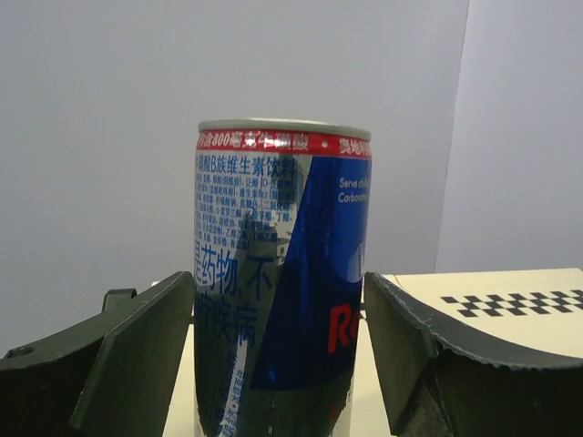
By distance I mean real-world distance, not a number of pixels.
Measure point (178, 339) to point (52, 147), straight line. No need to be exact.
42 centimeters
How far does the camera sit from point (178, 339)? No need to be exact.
13 centimeters
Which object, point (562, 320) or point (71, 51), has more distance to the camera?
Point (71, 51)
